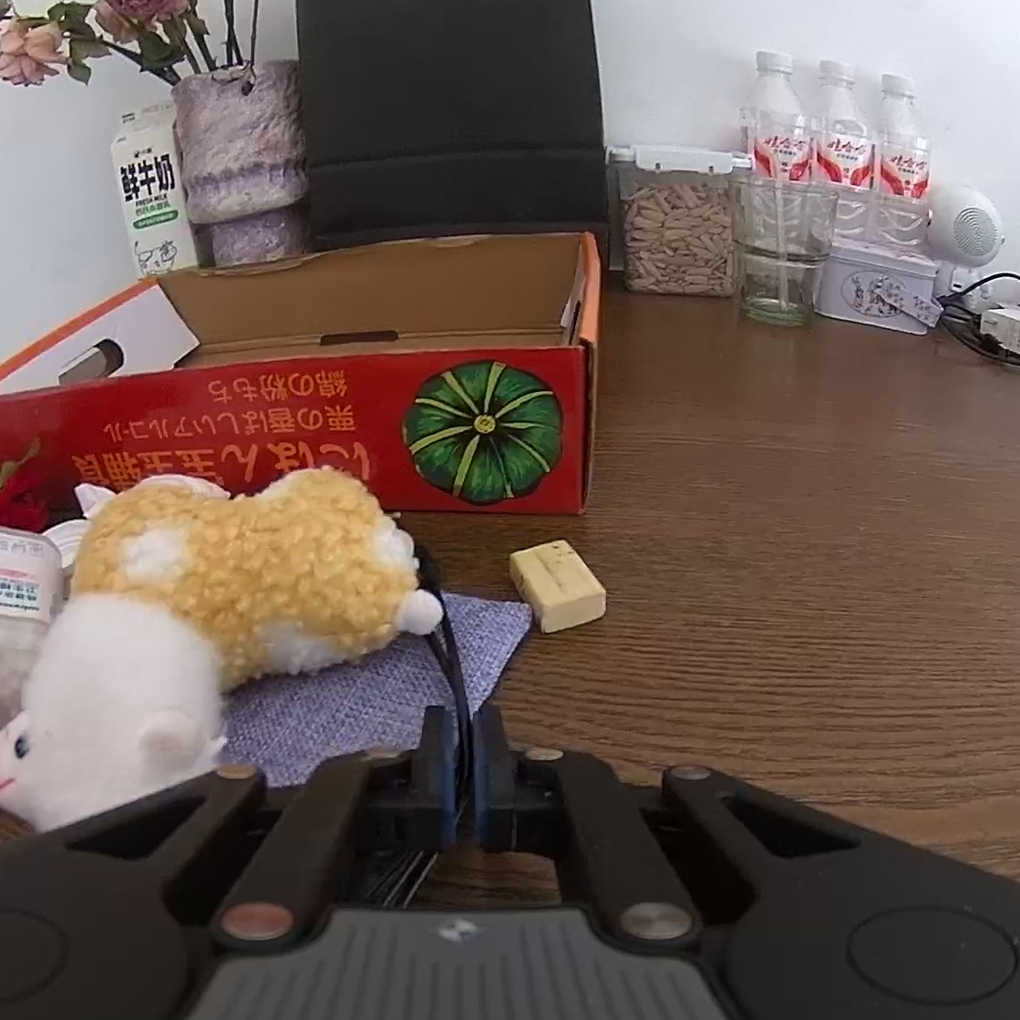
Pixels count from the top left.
Query: Of the plush sheep or the small yellow block near (557, 584), which one would someone be wrong to call the one on the left in this photo?
Result: the small yellow block
Query: Which of the plush sheep or the small yellow block near (557, 584) does not have the other one to its left, from the camera's view?
Result: the plush sheep
